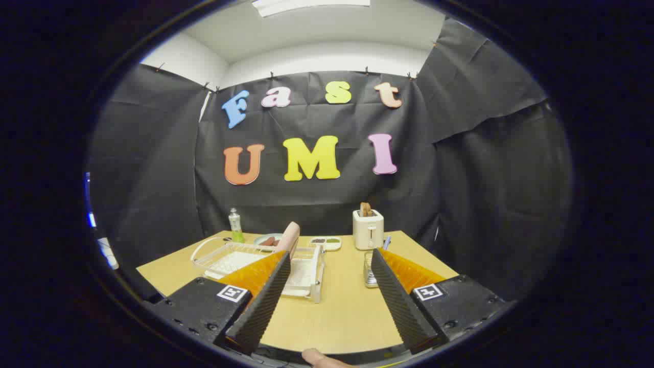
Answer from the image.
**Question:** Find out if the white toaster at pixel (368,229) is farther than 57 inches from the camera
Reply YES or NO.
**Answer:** NO

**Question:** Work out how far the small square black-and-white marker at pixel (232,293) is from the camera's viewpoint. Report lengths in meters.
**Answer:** Looks like 0.056 meters.

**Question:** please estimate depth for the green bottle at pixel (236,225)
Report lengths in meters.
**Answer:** It's about 0.728 meters away.

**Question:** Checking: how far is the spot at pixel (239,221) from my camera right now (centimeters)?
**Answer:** About 74.7 centimeters from the camera.

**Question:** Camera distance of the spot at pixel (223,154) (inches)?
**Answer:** Roughly 38.9 inches.

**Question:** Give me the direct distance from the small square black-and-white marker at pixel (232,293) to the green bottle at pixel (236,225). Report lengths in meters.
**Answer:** Around 0.817 meters.

